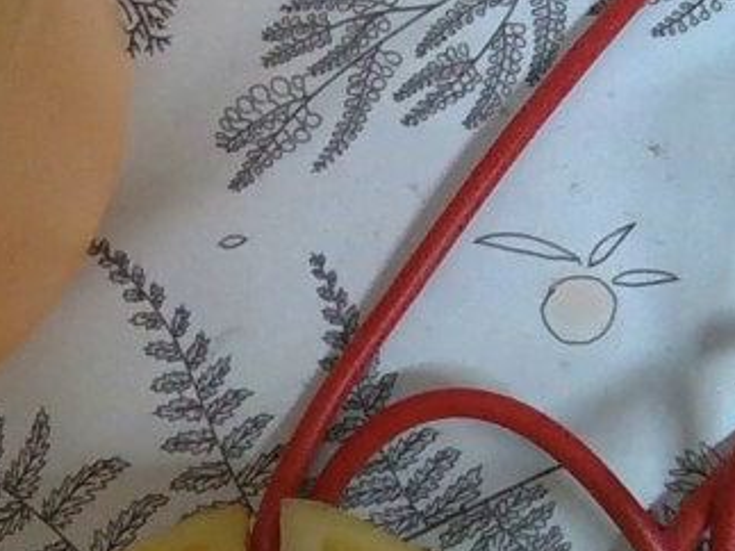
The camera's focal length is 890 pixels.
Is the spot at (x=658, y=78) nearer than 6.4 cm to the camera or not? (Y/N)
N
Can you measure the spot at (x=597, y=363) to the spot at (x=335, y=190)? Tell me briefly.
It comes to 3.6 cm.
Measured from the camera, is the spot at (x=76, y=144) farther than the spot at (x=622, y=19)? (Y/N)
N
Say how far the spot at (x=622, y=19) is from the spot at (x=76, y=144). Tell me briefly.
About 6.7 cm.
